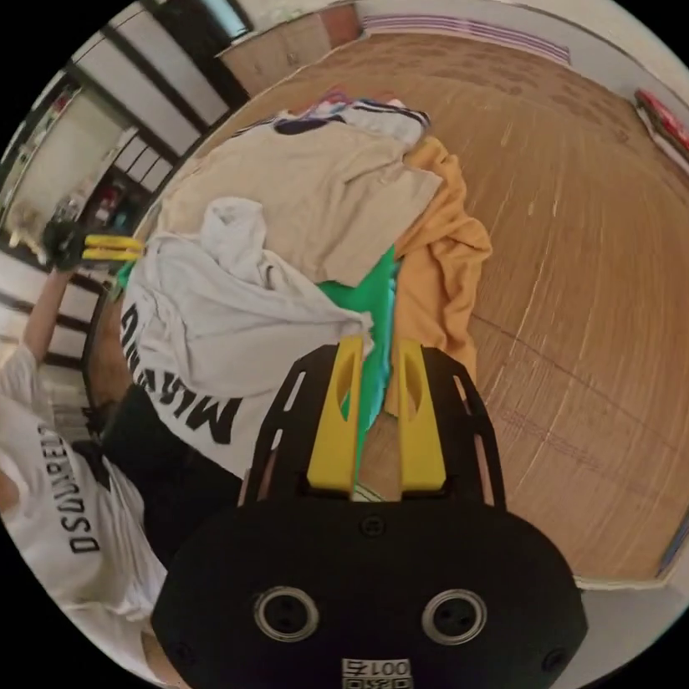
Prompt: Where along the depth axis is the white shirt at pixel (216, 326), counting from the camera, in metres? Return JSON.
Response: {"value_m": 0.317}

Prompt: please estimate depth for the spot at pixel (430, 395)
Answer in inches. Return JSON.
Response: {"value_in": 3.2}

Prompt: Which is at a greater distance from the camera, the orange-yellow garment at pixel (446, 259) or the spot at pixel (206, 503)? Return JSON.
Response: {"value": "spot at pixel (206, 503)"}

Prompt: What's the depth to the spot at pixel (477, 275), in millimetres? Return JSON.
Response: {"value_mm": 273}

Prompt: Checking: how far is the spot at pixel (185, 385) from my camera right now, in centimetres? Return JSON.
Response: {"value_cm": 31.6}

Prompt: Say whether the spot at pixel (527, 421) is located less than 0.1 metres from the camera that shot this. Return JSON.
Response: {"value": false}

